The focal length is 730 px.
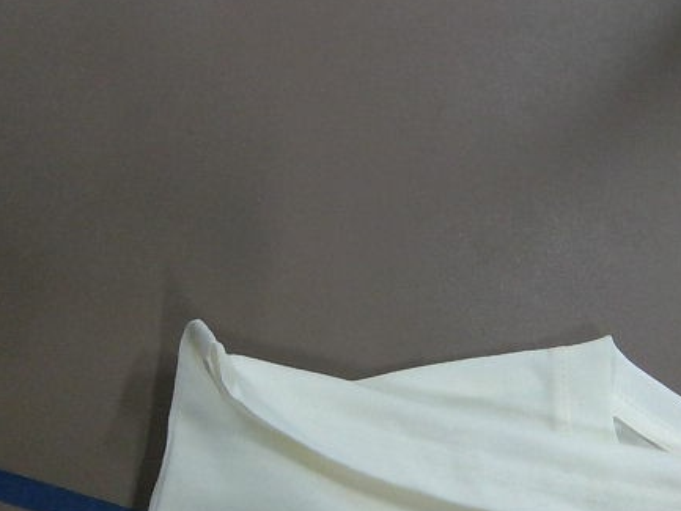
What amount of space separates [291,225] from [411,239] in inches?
2.05

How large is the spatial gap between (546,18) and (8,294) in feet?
0.91

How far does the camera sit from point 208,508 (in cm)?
26.5

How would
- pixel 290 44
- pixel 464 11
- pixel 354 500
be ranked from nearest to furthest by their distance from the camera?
pixel 354 500 < pixel 290 44 < pixel 464 11

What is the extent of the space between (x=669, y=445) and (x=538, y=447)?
0.06 meters

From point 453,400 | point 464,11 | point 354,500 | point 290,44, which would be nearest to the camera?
point 354,500

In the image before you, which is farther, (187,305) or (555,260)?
(555,260)

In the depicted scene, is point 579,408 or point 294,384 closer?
point 294,384

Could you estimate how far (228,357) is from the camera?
0.28m

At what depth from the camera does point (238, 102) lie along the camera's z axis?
31.0 centimetres

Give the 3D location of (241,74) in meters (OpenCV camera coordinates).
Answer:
(-0.043, -0.078, 0.313)

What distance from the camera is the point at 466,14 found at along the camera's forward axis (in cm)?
35.1

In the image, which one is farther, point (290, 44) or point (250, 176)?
point (290, 44)

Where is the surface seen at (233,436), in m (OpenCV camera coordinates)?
(-0.040, 0.068, 0.274)

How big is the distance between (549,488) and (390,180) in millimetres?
143

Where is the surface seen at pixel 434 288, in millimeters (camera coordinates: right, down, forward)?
(40, 14, 311)

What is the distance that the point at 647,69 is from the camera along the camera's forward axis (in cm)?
36.9

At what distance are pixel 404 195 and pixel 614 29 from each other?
15.0 cm

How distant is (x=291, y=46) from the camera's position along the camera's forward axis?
32.3 cm

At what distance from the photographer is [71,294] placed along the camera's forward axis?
27.3 cm

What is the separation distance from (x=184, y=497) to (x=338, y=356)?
0.258ft

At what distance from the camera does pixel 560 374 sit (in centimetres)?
31.4

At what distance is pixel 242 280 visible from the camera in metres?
0.29
